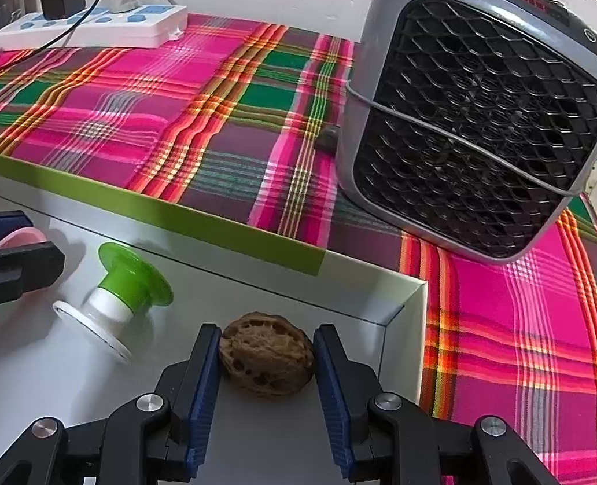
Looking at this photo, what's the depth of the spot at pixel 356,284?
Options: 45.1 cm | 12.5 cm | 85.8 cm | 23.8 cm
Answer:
12.5 cm
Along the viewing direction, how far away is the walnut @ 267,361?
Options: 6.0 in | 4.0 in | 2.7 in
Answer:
4.0 in
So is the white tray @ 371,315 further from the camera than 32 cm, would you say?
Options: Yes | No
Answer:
No
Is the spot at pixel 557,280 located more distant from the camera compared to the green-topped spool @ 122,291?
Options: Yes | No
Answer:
Yes
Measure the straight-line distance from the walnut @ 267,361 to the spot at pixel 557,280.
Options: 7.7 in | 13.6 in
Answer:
7.7 in
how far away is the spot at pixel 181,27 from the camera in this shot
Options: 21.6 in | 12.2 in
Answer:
12.2 in
